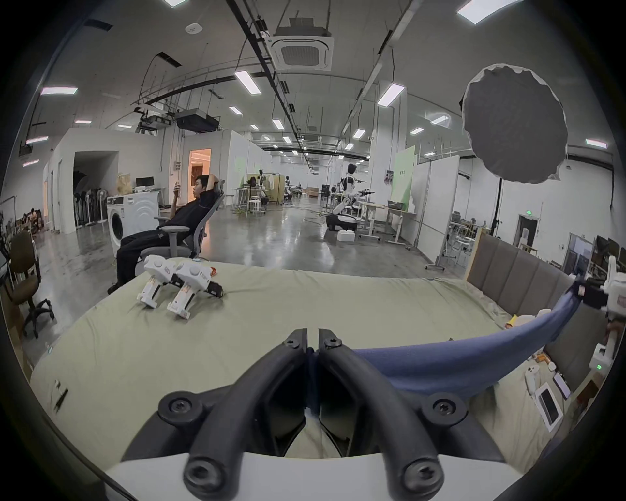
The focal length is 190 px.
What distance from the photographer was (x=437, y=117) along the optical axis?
4471 millimetres

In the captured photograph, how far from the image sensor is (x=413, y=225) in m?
3.437

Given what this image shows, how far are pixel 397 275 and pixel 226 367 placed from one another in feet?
7.250

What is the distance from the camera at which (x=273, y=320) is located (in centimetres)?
59.9

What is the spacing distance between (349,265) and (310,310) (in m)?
1.765

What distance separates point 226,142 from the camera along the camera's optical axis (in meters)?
5.298

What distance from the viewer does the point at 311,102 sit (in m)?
5.280

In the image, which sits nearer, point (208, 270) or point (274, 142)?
point (208, 270)

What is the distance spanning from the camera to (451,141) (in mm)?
5145

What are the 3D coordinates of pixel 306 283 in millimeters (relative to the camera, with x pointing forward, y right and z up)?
(873, -34, -155)

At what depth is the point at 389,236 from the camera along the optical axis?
4.099 metres

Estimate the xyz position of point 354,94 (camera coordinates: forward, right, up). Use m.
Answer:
(4.586, 1.370, 5.179)

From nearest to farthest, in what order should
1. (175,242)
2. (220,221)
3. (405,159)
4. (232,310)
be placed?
(232,310)
(175,242)
(405,159)
(220,221)

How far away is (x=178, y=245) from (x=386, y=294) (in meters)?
1.562

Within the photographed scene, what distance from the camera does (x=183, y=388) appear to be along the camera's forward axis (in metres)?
0.284

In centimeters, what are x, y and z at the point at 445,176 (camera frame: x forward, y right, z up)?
(225.7, 205.5, 116.8)

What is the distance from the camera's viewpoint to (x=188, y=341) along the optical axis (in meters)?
0.431

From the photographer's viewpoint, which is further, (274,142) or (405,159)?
(274,142)

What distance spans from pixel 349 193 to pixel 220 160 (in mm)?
4784

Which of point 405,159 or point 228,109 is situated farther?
point 228,109

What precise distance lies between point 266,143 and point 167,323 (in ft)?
25.333

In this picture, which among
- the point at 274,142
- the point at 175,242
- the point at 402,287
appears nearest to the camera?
the point at 402,287

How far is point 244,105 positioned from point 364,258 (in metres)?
6.693
